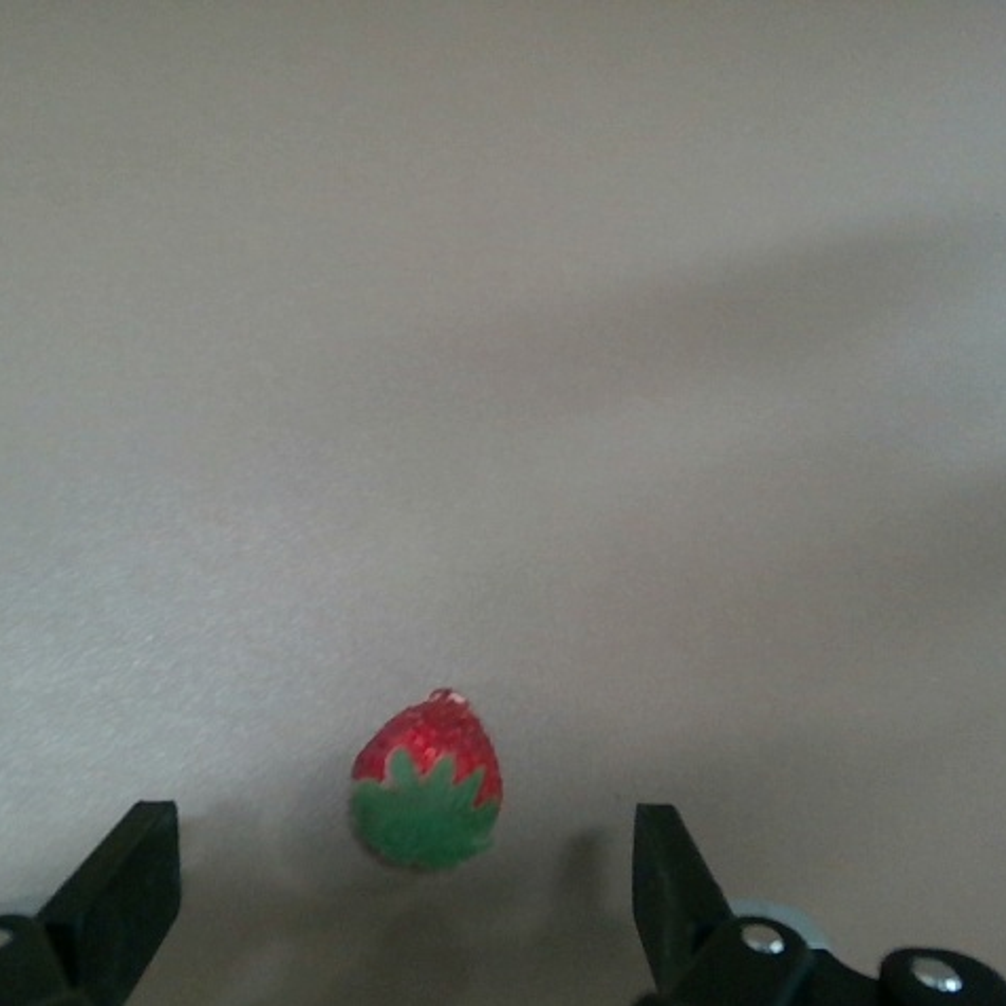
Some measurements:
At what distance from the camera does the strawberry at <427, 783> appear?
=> 0.161m
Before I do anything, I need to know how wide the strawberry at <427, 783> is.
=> 0.032m
